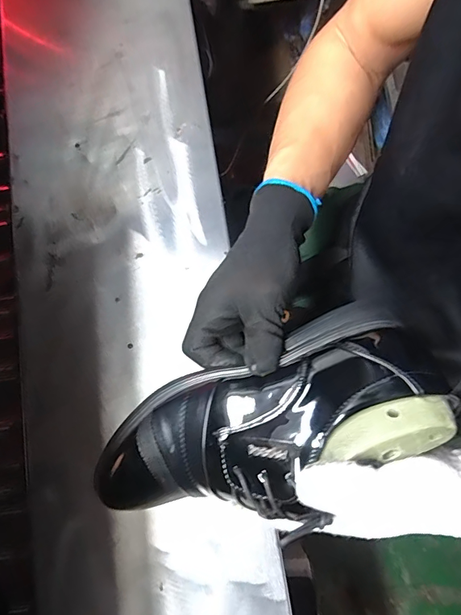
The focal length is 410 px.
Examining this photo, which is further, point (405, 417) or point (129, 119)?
point (129, 119)

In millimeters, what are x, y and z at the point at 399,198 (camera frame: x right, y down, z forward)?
(130, -83, 337)

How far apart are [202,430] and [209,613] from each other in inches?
7.77

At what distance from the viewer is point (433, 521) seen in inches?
10.63

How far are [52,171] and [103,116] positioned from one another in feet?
0.29

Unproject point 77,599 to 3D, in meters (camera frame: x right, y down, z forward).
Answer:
(-0.141, 0.268, 0.341)

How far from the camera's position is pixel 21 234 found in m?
0.43

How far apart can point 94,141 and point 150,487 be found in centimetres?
38.1

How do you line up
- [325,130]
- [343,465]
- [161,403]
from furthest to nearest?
1. [325,130]
2. [161,403]
3. [343,465]

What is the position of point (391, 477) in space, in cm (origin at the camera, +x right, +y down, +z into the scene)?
(10.2, 11.1, 26.3)

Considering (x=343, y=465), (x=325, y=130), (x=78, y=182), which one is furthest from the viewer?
(x=78, y=182)

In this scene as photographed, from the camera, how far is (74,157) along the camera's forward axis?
46.9 cm

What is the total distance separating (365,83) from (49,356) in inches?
15.66

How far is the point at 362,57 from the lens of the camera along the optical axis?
0.39 m

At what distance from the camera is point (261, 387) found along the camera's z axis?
0.30m

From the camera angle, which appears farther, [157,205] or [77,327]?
[157,205]

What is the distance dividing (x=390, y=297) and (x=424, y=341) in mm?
54

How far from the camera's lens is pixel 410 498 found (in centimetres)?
26.6

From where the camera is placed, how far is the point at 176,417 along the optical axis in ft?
0.99

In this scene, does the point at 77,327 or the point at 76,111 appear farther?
the point at 76,111

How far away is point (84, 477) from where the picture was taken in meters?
0.37

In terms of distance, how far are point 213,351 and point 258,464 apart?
9.5 centimetres

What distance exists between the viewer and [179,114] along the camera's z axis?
0.49m
